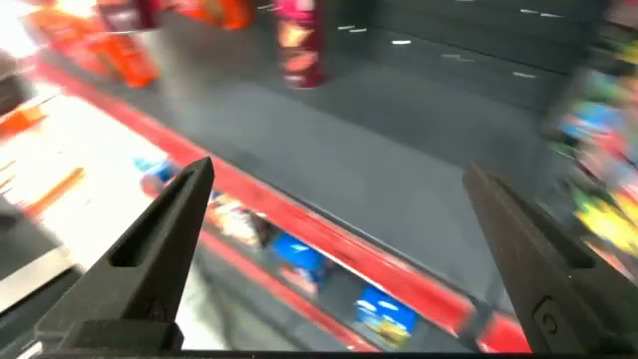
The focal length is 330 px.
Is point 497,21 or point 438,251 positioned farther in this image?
point 497,21

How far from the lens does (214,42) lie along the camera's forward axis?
54.9 cm

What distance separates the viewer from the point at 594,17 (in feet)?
1.16

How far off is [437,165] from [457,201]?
5.2 centimetres

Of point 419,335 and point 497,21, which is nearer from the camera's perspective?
point 497,21

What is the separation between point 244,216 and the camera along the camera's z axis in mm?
650

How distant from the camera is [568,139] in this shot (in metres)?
0.39

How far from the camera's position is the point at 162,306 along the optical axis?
8.1cm

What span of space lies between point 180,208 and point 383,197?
0.965 feet

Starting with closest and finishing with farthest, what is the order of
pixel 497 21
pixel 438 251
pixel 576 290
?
pixel 576 290
pixel 438 251
pixel 497 21

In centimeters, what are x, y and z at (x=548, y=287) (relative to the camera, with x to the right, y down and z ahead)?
(5.5, 2.6, 7.8)

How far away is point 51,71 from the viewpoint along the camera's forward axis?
0.55 metres

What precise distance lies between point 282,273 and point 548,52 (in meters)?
0.58

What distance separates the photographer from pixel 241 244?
0.74m

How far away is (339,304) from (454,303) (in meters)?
0.38

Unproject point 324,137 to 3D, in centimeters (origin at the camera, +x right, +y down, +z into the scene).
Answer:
(0.7, -5.4, 41.9)

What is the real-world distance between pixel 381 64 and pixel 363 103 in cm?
8.9

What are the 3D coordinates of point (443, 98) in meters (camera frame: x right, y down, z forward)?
(0.172, -0.112, 0.451)

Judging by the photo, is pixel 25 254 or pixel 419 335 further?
pixel 419 335

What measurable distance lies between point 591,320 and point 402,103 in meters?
0.41

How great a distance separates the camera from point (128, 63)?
0.48 meters

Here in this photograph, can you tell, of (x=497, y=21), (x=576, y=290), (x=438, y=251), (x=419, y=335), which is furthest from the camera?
(x=419, y=335)

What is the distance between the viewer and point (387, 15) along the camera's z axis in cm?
47.2
